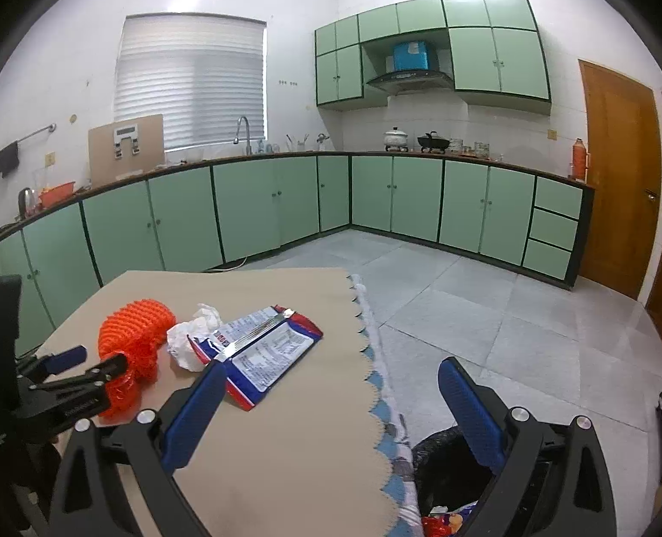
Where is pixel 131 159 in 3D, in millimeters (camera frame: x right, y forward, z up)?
(-1284, 1224, 729)

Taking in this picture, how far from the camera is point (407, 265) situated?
1.784 m

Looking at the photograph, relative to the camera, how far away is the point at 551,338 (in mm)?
937

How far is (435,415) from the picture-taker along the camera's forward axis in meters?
0.693

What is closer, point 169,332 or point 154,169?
point 169,332

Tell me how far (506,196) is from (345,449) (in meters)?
1.974

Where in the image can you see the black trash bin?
[444, 473]

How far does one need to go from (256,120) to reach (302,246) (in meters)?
1.319

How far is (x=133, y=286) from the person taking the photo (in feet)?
1.483

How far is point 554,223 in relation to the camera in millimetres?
1325

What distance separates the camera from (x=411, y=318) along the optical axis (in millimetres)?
1201

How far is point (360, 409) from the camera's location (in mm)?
200

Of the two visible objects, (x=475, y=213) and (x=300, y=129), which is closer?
(x=475, y=213)

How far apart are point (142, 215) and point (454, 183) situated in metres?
2.163

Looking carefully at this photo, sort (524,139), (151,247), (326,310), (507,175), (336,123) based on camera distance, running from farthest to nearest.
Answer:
(336,123) → (524,139) → (507,175) → (151,247) → (326,310)

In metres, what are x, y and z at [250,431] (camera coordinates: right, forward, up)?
(-0.067, 0.180, -0.134)

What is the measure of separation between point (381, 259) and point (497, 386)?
1.260m

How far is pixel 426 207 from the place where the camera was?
2037 mm
